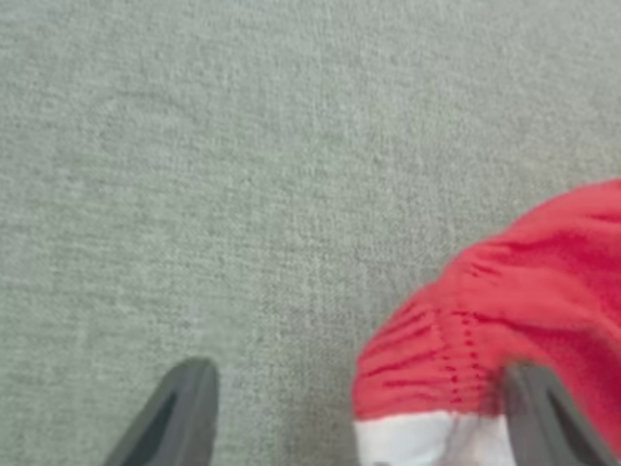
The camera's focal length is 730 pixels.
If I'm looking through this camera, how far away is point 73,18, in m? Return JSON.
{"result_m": 0.185}
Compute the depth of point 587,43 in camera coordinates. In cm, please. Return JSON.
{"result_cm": 25.6}
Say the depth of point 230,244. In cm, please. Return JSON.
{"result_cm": 15.6}
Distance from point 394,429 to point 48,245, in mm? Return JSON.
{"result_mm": 80}
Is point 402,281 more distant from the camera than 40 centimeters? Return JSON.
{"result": false}
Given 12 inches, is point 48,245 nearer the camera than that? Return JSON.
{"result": true}
